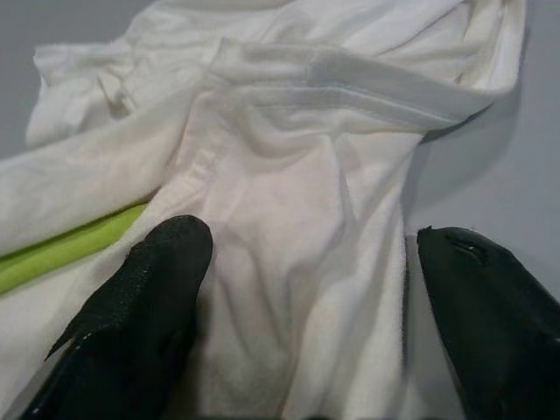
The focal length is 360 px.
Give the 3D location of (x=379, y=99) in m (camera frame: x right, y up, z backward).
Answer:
(0.030, 0.035, -0.108)

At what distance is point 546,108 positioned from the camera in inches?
4.92

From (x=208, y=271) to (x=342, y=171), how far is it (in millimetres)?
47

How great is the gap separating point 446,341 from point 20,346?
0.11 m

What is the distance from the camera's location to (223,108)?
11.2 cm

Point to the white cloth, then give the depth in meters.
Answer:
[289,131], 0.107 meters

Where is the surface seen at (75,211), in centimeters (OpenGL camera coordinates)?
(-6.4, 0.1, -11.1)

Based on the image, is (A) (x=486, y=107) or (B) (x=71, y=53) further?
(B) (x=71, y=53)

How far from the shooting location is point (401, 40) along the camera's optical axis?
0.12 metres

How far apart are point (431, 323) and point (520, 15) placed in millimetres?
118

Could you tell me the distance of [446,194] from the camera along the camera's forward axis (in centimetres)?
11.0

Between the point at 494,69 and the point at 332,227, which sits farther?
the point at 494,69

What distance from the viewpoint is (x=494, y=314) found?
6.8cm

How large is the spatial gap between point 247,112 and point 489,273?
0.08 m

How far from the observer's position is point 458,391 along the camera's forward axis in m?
0.08

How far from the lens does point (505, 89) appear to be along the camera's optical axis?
0.12 m

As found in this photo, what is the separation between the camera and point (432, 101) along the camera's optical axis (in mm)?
110
